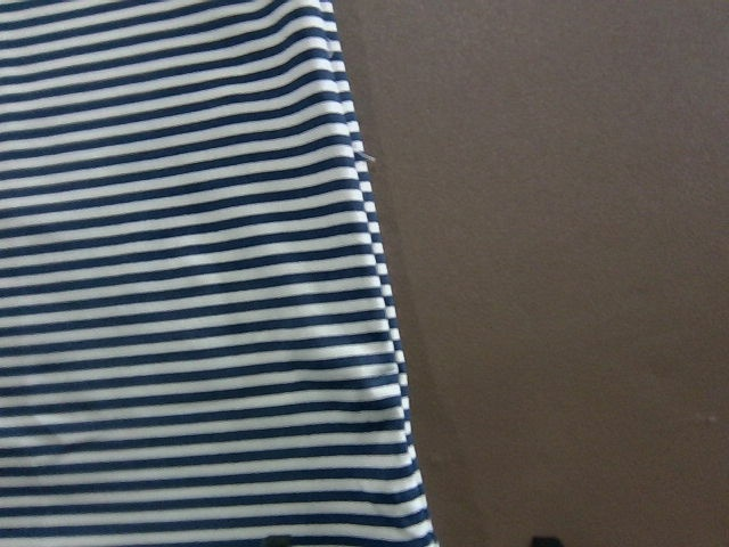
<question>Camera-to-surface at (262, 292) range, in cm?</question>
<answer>It's roughly 16.0 cm from the lens.</answer>
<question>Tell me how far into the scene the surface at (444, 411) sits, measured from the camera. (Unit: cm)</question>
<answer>15.1 cm or so.</answer>
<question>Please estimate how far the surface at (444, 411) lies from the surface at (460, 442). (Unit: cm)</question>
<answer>It's about 1.0 cm.</answer>
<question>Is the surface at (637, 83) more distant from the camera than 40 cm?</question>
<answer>No.</answer>
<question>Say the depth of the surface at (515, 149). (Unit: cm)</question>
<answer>Depth: 15.5 cm.</answer>
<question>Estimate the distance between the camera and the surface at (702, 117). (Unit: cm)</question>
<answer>I'd estimate 15.0 cm.</answer>
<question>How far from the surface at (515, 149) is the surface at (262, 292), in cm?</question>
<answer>That's roughly 8.6 cm.</answer>
